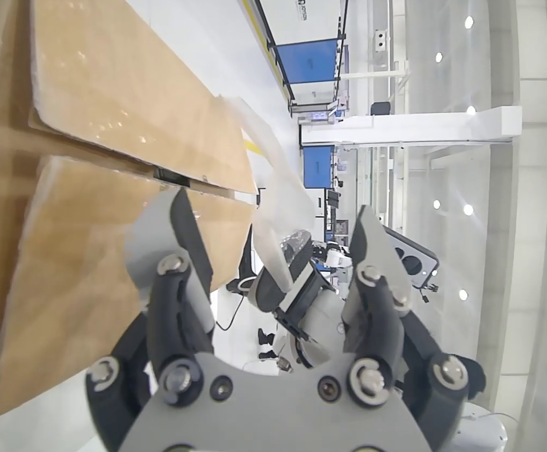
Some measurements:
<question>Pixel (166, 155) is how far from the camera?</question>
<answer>18 centimeters</answer>
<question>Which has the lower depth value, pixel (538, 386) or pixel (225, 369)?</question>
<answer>Pixel (225, 369)</answer>
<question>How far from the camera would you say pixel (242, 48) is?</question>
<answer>250 centimeters</answer>
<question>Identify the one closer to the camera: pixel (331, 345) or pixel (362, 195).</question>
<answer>Pixel (331, 345)</answer>
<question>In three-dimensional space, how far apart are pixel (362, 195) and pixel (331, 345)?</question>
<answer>794 centimeters</answer>
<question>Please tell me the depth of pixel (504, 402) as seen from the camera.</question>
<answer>531 centimeters</answer>
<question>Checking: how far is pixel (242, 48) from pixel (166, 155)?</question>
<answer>294 centimeters</answer>
